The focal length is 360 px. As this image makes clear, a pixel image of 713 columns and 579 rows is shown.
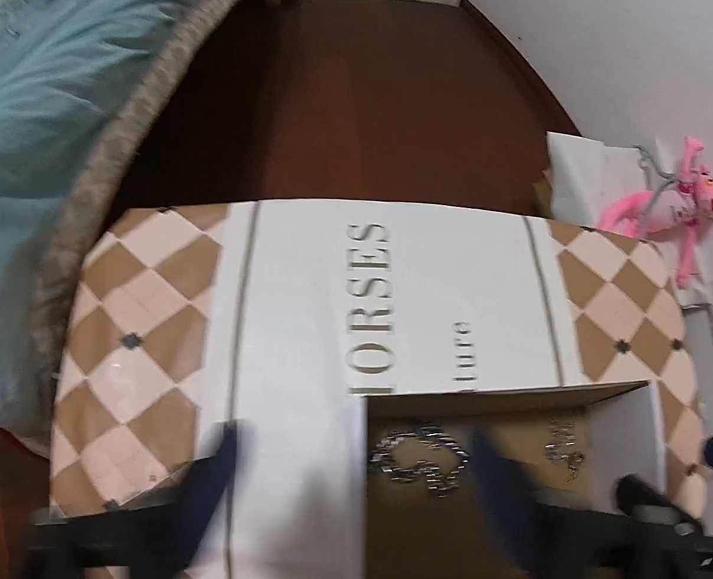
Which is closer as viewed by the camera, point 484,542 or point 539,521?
point 539,521

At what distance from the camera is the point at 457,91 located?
1.154m

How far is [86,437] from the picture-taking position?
0.189 metres

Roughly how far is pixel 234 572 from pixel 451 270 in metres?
0.257

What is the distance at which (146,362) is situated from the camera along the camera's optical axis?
21.9 cm

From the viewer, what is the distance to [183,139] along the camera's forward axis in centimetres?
97.2

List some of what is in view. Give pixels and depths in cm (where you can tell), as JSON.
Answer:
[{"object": "pink plush toy", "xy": [673, 205]}, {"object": "open cardboard box", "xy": [473, 517], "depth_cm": 18.4}, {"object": "patterned table", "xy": [141, 342], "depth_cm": 22.5}]

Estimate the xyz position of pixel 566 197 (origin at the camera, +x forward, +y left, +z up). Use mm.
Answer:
(699, -468, 218)

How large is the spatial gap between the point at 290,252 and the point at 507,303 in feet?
0.542

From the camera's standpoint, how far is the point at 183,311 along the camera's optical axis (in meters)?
0.238

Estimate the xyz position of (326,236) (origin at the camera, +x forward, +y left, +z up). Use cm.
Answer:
(27.0, 2.3, 4.0)

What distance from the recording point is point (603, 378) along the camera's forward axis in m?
0.230

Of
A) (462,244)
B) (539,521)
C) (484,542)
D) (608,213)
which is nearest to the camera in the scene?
(539,521)

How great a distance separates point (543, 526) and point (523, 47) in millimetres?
1735

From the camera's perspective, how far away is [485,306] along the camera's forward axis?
0.251 metres

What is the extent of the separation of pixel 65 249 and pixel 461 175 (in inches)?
36.49

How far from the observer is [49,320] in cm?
26.2

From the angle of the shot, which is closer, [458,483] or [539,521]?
[539,521]
